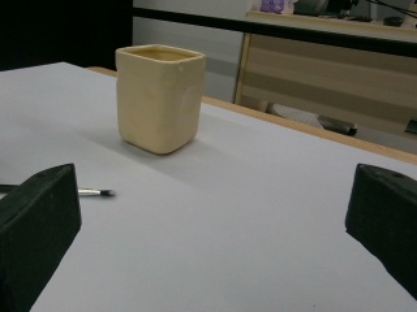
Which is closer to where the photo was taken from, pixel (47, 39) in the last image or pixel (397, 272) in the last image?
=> Pixel (397, 272) in the last image is closer to the camera.
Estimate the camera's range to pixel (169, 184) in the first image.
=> 285 mm or so.
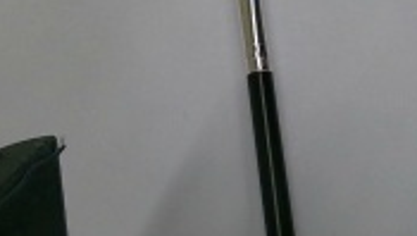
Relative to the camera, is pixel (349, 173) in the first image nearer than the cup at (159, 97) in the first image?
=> no
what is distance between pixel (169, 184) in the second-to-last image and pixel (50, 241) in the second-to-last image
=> Roughly 215 mm.
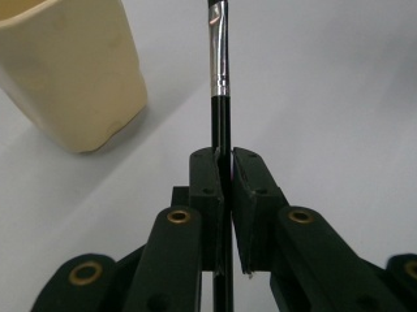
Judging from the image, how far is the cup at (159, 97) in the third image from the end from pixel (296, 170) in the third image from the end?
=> roughly 178 mm
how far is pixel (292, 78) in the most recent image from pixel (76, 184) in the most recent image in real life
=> Looks like 200 mm.
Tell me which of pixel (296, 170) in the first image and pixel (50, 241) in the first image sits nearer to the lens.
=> Closer: pixel (50, 241) in the first image
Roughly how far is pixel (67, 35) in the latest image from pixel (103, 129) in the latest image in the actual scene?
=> roughly 74 mm
